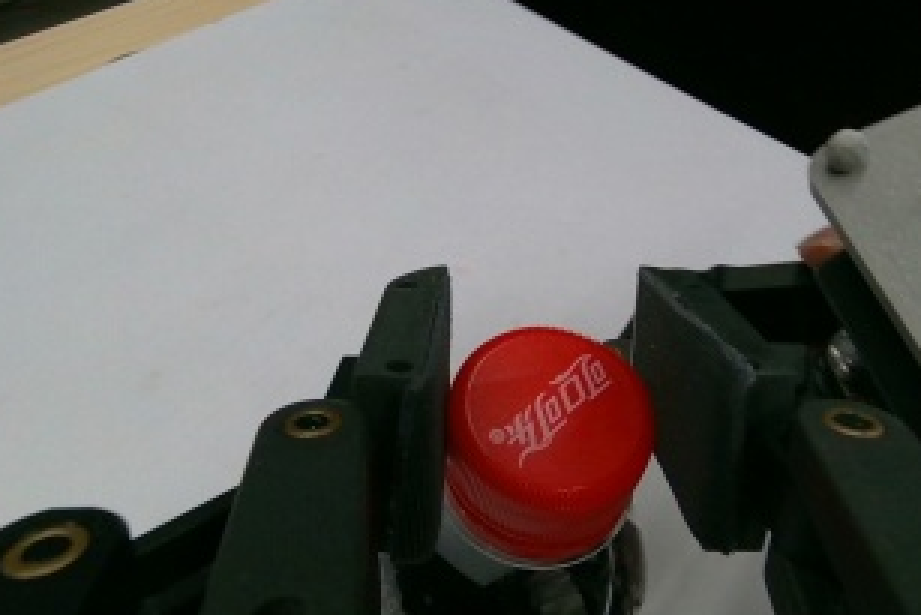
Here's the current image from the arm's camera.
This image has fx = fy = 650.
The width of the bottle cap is 28 mm.
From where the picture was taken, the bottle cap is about 90 mm away.
